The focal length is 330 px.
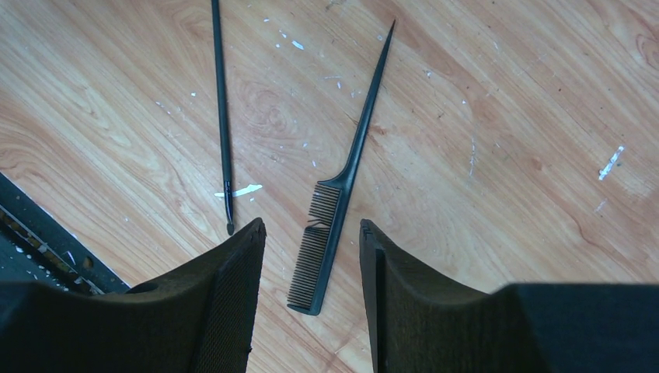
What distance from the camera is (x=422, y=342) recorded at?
5.5cm

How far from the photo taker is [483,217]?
0.742 feet

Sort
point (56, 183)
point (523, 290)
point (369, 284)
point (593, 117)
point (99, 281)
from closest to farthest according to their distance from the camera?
point (523, 290), point (369, 284), point (593, 117), point (56, 183), point (99, 281)

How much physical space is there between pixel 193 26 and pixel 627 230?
1.058 ft

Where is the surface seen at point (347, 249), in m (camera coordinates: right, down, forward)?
(0.015, 0.045, 0.234)

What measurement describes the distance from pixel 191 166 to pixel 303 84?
0.317ft

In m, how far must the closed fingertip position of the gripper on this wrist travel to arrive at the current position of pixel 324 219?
0.083

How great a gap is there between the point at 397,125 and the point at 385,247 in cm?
13.5

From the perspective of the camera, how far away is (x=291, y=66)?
22.4cm

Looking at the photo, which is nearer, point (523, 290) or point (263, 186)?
point (523, 290)

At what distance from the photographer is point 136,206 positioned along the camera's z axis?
0.239 m

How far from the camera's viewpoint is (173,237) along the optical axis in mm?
240

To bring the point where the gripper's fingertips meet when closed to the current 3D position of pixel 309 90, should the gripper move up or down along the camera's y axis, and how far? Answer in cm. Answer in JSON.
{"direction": "up", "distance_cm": 8.3}

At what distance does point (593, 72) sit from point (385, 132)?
13.7 cm

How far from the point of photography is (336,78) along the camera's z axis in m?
0.223

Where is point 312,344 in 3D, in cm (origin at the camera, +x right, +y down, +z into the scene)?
(-1.1, 11.6, 24.2)

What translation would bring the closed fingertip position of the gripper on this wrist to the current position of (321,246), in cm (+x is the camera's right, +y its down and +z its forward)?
(0.2, 2.4, 8.5)

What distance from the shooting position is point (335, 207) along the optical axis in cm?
23.0

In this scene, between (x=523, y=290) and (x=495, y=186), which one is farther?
(x=495, y=186)

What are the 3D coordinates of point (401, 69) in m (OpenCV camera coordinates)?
(0.049, -0.076, 0.220)

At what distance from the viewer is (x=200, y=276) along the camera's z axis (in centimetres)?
8.3

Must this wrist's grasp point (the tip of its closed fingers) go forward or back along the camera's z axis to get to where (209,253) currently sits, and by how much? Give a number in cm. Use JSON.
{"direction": "back", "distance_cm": 4.7}

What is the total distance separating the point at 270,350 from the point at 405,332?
0.211m

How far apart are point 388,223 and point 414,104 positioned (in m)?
0.082

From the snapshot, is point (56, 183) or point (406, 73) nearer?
point (406, 73)

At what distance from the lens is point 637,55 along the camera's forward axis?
0.690ft

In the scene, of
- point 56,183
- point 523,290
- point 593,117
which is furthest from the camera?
point 56,183
